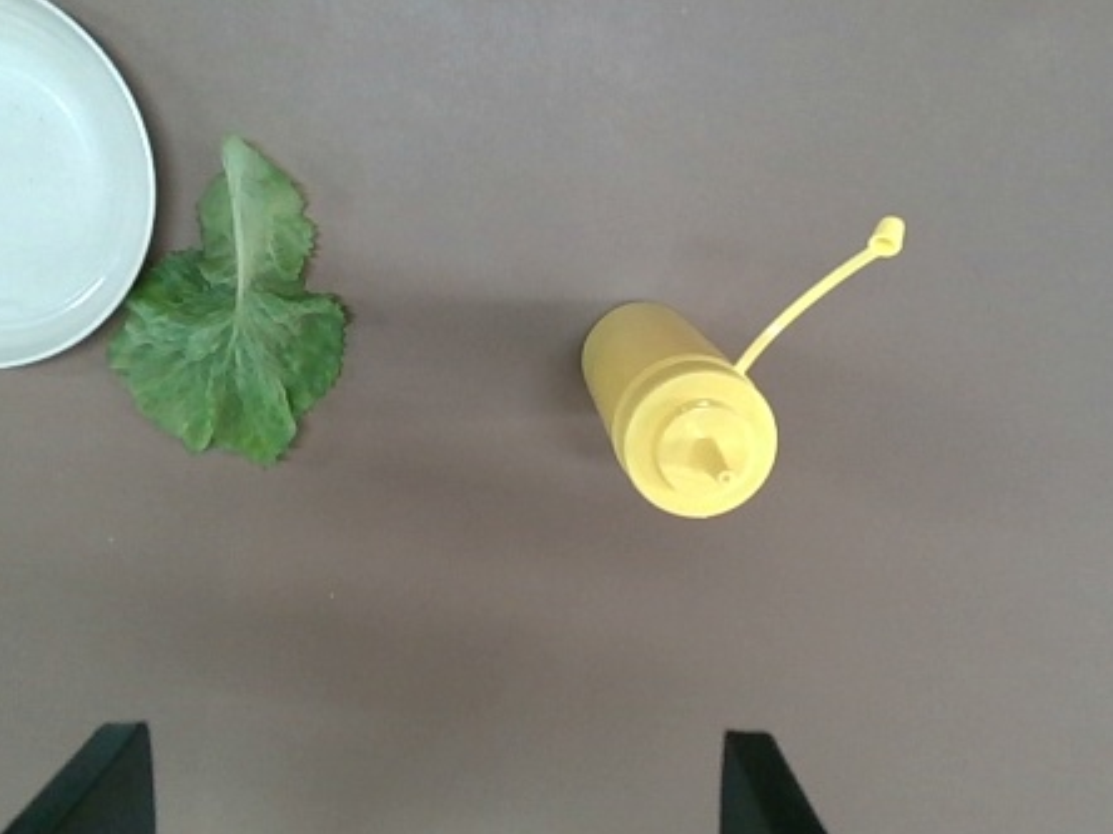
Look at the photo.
**Question:** To reach the lettuce leaf at pixel column 221, row 349 from the image centre, should the gripper move towards or away from the image's left edge?
**Answer:** Towards.

**Question:** Which half of a non-mirrored copy of this photo contains the lettuce leaf at pixel column 221, row 349, left or right?
**Answer:** Left.

